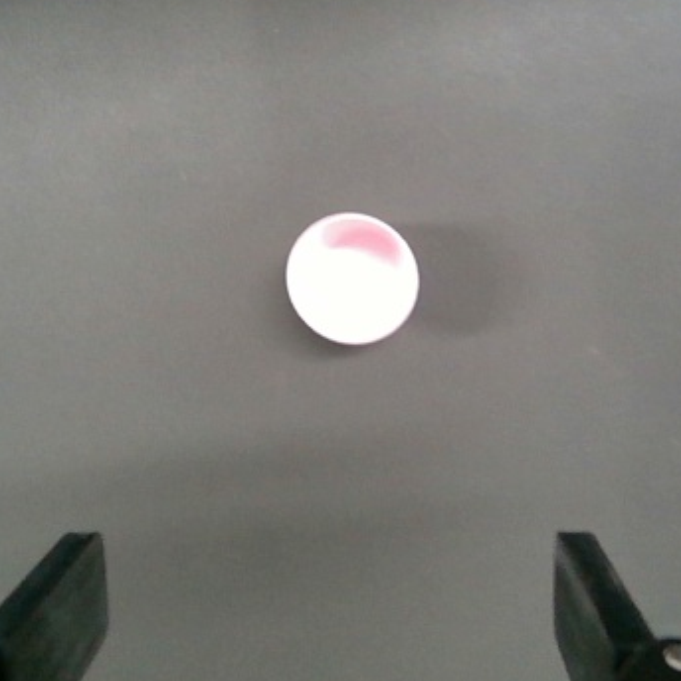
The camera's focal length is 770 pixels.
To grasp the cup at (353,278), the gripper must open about 8.3 cm.
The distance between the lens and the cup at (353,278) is 50.0 cm.
